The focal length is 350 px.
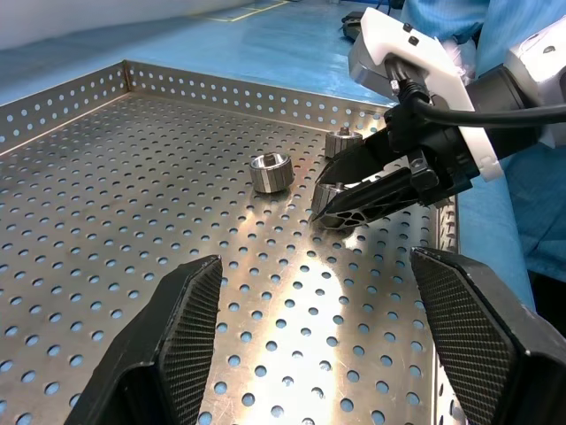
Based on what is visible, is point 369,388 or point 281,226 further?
point 281,226

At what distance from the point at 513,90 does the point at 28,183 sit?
0.354 meters

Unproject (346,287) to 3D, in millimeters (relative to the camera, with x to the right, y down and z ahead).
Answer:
(40, 46, 224)

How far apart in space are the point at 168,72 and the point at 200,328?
1.356 ft

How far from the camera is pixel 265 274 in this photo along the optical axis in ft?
0.751

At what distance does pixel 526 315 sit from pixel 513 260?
224 mm

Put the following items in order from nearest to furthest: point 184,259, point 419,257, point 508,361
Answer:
point 508,361
point 419,257
point 184,259

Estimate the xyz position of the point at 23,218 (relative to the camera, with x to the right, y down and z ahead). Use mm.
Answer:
(-194, 2, 256)

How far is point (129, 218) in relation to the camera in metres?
0.264

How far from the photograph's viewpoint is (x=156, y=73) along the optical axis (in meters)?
0.428

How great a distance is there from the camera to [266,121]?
1.332ft

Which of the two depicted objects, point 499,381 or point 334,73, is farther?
point 334,73

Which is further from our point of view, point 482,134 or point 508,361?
point 482,134

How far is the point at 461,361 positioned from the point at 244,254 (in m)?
0.176

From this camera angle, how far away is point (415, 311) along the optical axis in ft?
0.694

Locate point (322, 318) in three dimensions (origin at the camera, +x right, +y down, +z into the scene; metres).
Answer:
(0.022, 0.061, 0.207)

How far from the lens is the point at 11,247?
23.5 cm

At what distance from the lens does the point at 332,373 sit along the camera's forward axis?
0.183 meters

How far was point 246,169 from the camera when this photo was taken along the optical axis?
1.056 feet

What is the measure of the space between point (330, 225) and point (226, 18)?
2.480ft

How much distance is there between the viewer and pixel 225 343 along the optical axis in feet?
0.626

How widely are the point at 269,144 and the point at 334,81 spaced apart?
21.4 centimetres

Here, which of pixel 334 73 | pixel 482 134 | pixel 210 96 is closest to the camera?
pixel 482 134
